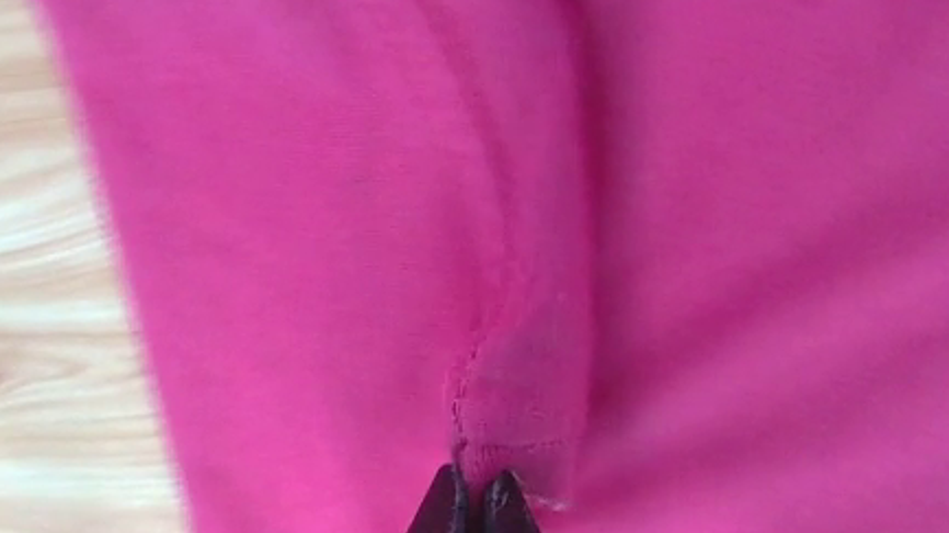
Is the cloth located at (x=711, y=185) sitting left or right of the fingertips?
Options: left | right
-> right
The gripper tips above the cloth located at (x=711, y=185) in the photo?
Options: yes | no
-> no
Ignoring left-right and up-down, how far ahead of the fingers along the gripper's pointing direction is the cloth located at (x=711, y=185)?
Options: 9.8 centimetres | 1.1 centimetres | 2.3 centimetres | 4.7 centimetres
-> 2.3 centimetres
